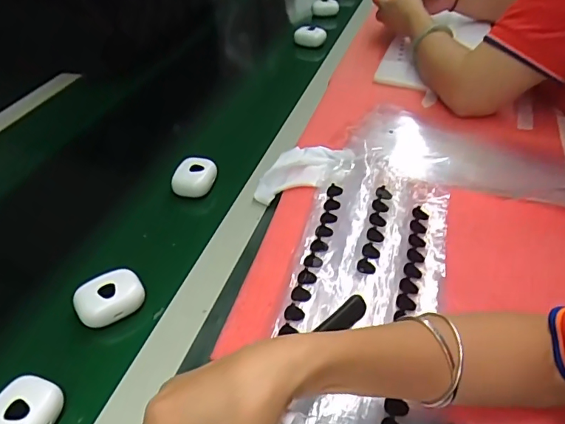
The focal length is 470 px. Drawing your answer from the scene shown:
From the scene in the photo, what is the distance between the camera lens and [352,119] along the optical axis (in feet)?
2.289

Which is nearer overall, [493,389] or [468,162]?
[493,389]

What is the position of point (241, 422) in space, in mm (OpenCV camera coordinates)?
(-21, 109, 245)

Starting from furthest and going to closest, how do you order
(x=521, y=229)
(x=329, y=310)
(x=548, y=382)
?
1. (x=521, y=229)
2. (x=329, y=310)
3. (x=548, y=382)

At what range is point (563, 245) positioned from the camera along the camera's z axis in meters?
0.466

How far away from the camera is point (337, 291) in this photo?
420 mm

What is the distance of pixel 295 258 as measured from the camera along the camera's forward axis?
45.5cm

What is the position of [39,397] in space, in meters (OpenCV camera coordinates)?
(-0.183, 0.140, 0.356)

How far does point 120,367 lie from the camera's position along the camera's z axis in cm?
40.9

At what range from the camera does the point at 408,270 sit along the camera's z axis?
0.440m

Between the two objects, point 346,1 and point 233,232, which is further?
point 346,1

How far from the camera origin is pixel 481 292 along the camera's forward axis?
44.9 cm

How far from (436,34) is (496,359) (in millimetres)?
555

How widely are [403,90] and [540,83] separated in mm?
183

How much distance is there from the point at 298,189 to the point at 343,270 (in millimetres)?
134

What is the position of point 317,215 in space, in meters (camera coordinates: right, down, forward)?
(0.036, 0.003, 0.487)

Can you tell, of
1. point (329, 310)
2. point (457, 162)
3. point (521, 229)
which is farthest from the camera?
point (457, 162)

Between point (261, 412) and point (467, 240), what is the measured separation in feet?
1.018

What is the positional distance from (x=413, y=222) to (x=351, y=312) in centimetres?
15.2

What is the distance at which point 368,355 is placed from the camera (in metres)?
0.269

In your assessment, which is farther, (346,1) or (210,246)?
(346,1)

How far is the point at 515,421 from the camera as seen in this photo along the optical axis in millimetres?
335

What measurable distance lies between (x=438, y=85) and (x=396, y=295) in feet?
1.230
